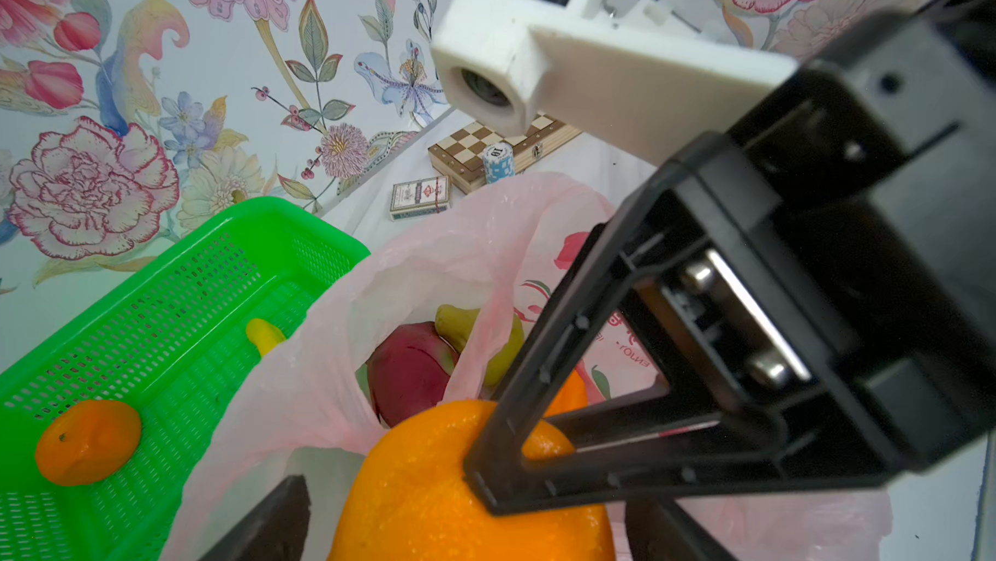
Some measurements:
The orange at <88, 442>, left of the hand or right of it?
left

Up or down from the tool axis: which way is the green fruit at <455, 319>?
down

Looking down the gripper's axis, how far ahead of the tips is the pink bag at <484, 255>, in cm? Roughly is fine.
12 centimeters

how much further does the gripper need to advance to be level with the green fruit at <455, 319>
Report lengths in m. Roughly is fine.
0.22 meters

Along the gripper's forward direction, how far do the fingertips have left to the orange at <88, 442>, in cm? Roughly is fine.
19 centimeters

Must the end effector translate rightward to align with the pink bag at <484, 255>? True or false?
true

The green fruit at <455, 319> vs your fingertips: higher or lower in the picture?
higher

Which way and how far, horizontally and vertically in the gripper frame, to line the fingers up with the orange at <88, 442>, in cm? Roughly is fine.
36 centimeters to the left, then 19 centimeters down

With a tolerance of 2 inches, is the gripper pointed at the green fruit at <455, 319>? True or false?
false

